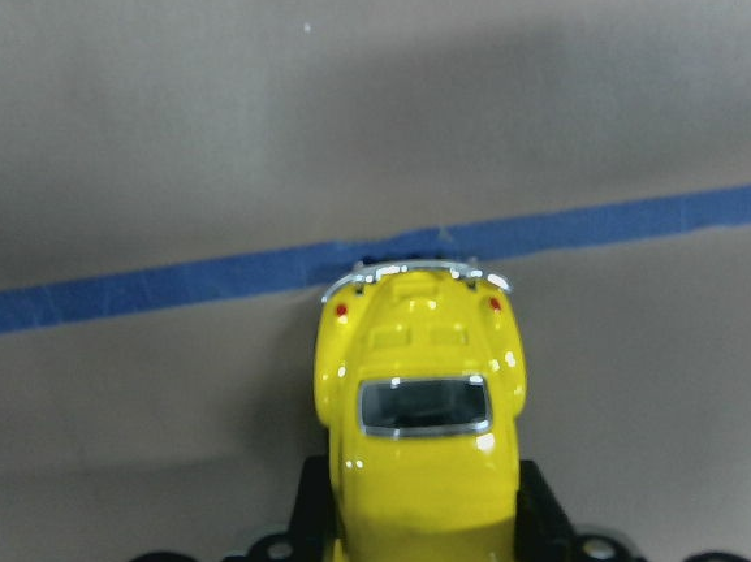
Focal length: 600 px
camera range to the car at (418, 363): 5.1 inches
the car at (418, 363) horizontal offset from tool tip: left 0.1 inches
